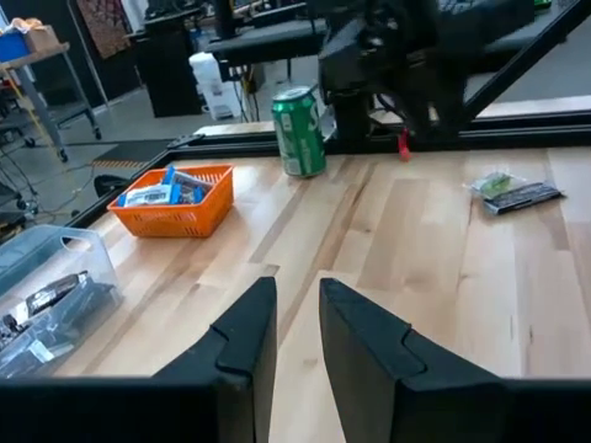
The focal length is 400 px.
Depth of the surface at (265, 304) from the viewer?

8.6 cm.

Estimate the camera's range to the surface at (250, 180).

63.9 cm.

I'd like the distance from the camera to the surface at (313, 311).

37.0 cm.

